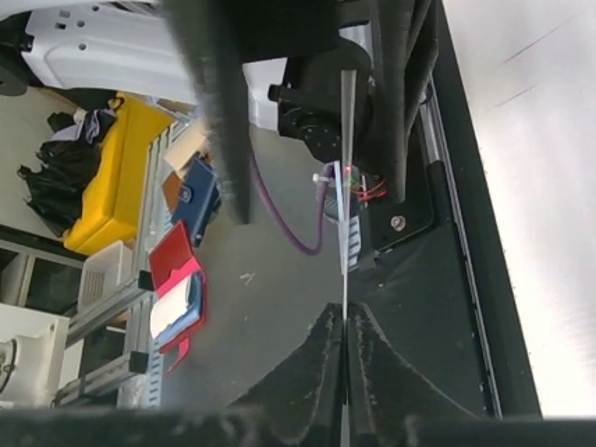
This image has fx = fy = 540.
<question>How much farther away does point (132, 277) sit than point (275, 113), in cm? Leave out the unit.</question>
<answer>40.4</answer>
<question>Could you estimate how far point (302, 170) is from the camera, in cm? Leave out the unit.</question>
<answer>64.0</answer>
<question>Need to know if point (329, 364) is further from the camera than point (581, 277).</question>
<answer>no</answer>
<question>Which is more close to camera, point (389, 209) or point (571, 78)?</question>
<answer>point (571, 78)</answer>
